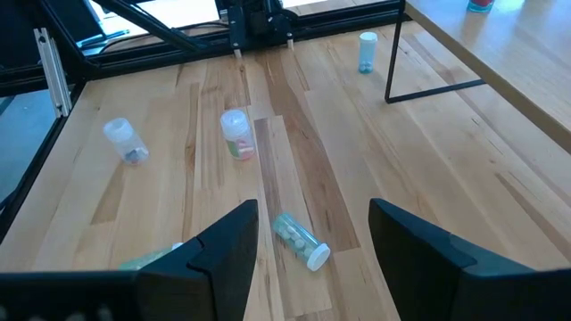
Q: In three-dimensional space, how far apart are the point at <414, 53> and the green bottle at <300, 240>? Give it in millimeters. Roughly is fine. Return JSON.
A: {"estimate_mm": 411}
Q: How do the point at <376, 174> and the green bottle at <300, 240> compare, which is closer to the camera? Return JSON.
A: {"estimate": "green bottle at <300, 240>"}
Q: How far would I have to move to get from the point at <442, 64> to the point at <362, 20> in a straight line? Give it in millimeters. Roughly is fine. Return JSON.
A: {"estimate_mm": 194}
Q: In three-dimensional space, how far apart are the point at <28, 140> and the point at <376, 174>? Give it in millimeters. Roughly is fine. Return JSON.
A: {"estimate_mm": 532}
Q: distance the point at <467, 138> and the point at <129, 89>
Give it in millimeters. Roughly is fine. Return JSON.
A: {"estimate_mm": 555}
Q: How far into the scene is the point at <362, 20>, counting from the camera? Give it in millimeters. Roughly is fine. Return JSON.
A: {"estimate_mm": 589}
Q: Let me know the depth of the point at <414, 53>. Give it in millimeters. Roughly is fine. Return JSON.
A: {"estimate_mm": 514}
Q: Report the depth value at the point at <467, 138>. Give it in millimeters. Roughly is fine. Return JSON.
A: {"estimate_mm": 375}
